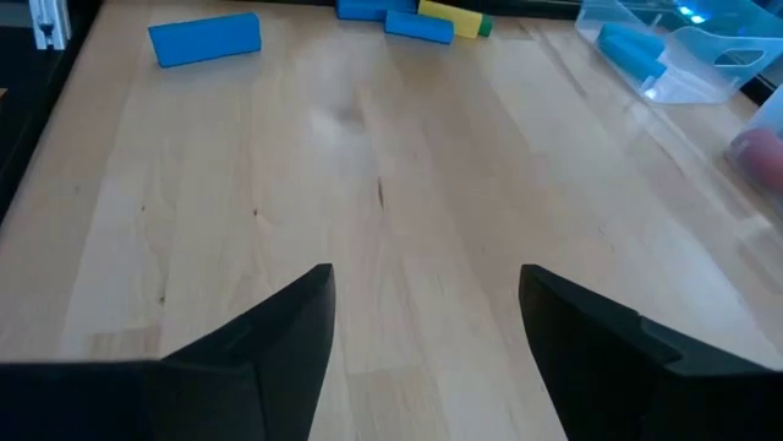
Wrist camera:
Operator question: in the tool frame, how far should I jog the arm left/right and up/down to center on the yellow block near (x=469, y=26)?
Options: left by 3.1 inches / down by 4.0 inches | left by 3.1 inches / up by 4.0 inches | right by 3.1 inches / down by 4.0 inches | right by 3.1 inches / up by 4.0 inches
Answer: right by 3.1 inches / up by 4.0 inches
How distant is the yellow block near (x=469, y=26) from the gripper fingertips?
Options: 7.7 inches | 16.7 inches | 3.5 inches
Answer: 16.7 inches
